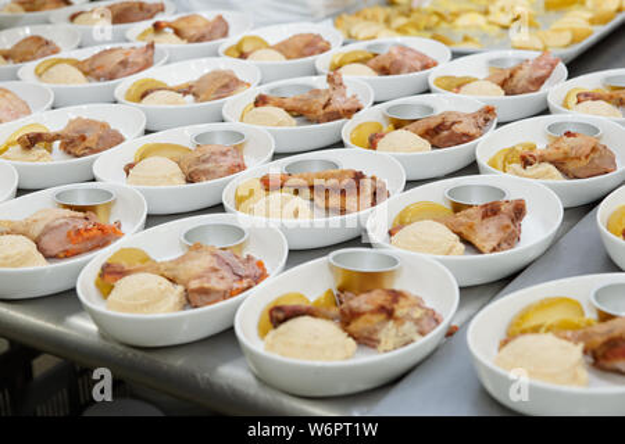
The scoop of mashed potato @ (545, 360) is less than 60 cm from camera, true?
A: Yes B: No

B

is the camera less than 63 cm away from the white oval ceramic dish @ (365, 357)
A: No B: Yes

A

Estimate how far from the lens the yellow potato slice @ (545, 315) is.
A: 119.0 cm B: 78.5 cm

A

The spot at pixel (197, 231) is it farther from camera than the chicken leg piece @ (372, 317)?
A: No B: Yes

B

